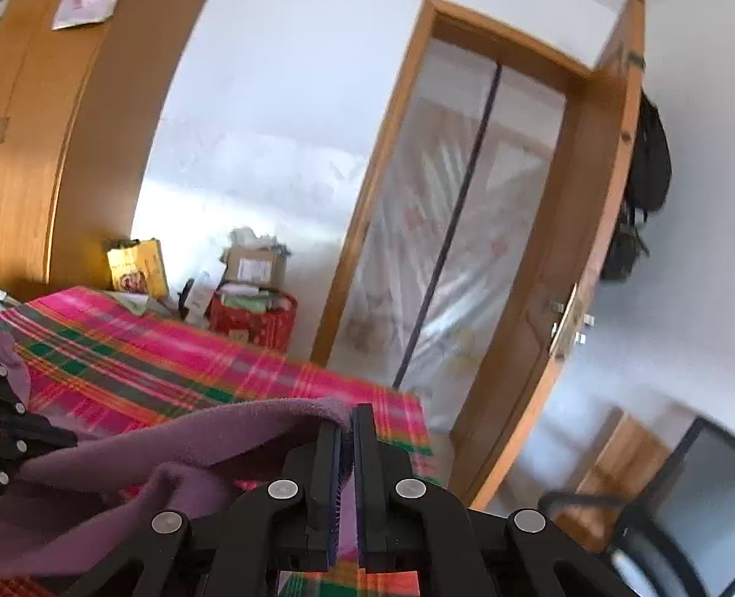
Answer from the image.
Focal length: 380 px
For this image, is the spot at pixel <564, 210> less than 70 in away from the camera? Yes.
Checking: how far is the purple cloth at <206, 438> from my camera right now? Approximately 4.6 in.
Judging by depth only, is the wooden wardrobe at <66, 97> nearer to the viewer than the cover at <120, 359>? No.
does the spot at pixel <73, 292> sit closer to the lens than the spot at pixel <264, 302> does Yes.
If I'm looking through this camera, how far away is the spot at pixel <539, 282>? Approximately 54.4 in.
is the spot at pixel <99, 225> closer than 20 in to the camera No.
